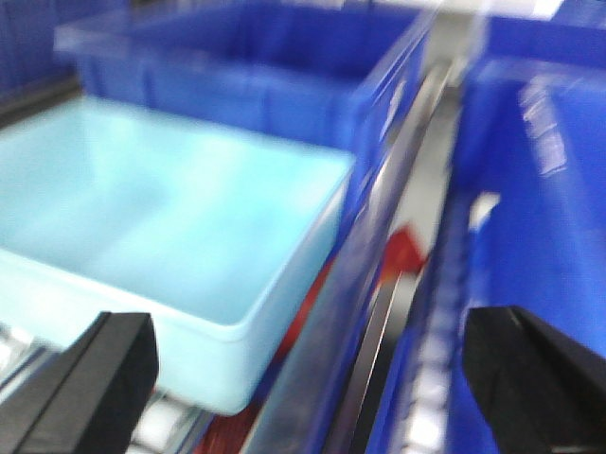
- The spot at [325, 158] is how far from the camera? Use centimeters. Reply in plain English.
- Maybe 46.7 centimeters.
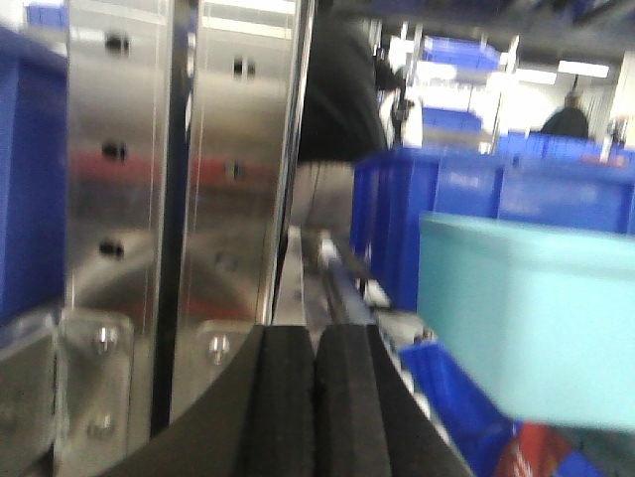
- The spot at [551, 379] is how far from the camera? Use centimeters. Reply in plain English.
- Maybe 29.3 centimeters.
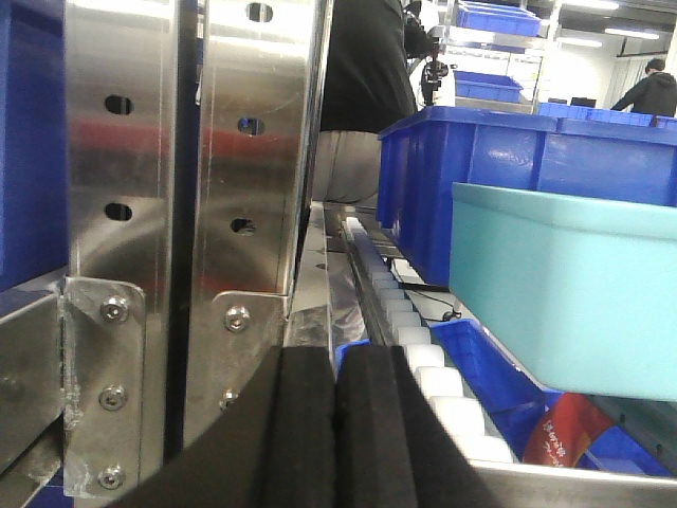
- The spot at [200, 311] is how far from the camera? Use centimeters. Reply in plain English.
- Maybe 27.1 centimeters.
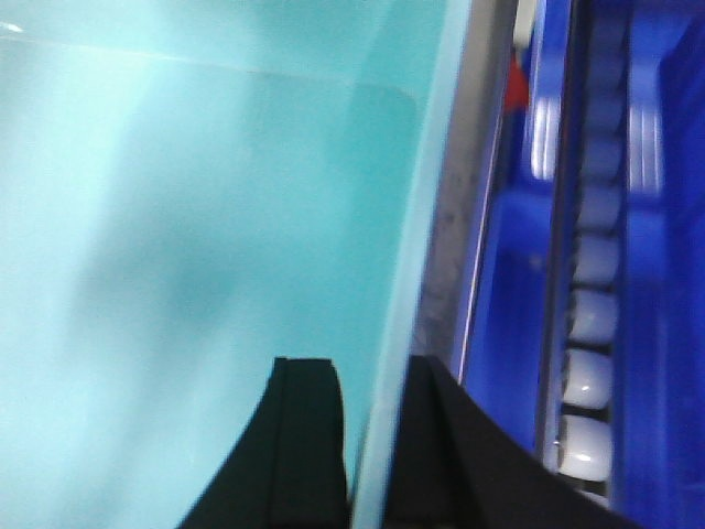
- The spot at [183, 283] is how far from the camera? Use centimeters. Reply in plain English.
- Maybe 20.4 centimeters.
